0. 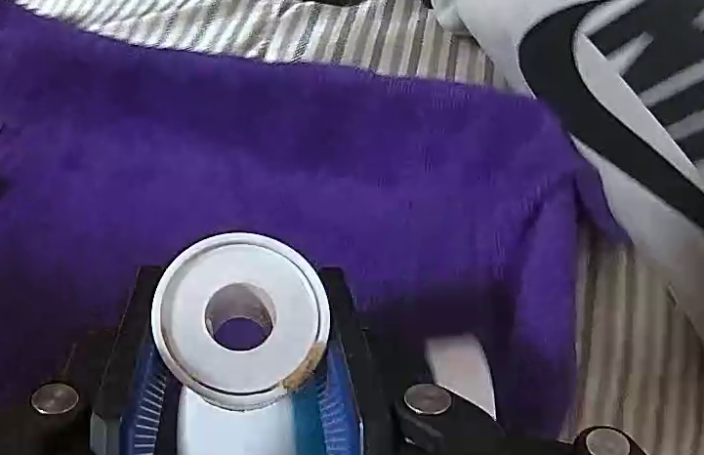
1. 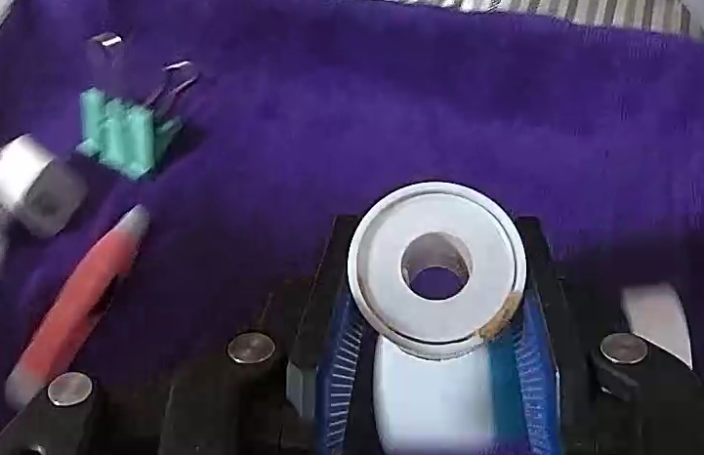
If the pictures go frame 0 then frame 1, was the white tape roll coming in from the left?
yes
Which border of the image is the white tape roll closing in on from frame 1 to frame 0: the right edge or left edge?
left edge
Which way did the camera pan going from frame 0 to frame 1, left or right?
left
